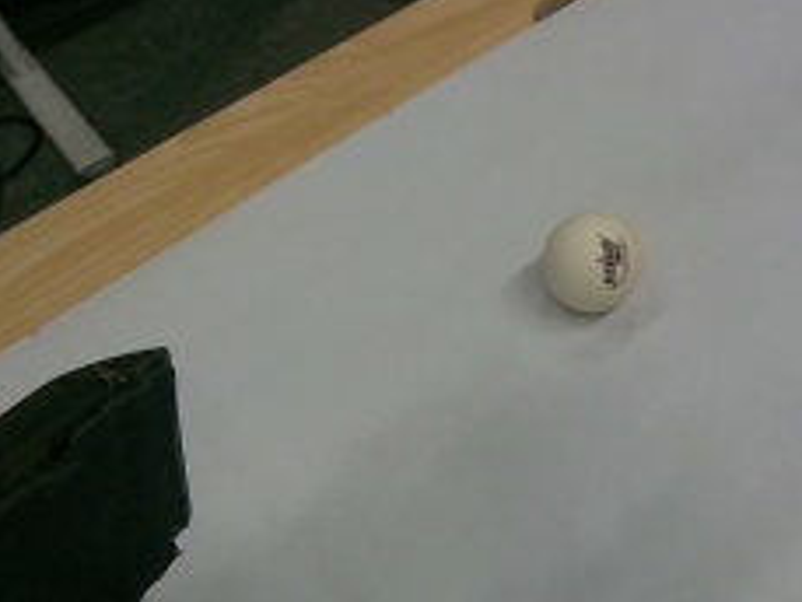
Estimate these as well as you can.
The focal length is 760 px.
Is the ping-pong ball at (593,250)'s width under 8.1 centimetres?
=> Yes.
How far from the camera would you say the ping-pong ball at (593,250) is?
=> 28.8 centimetres.
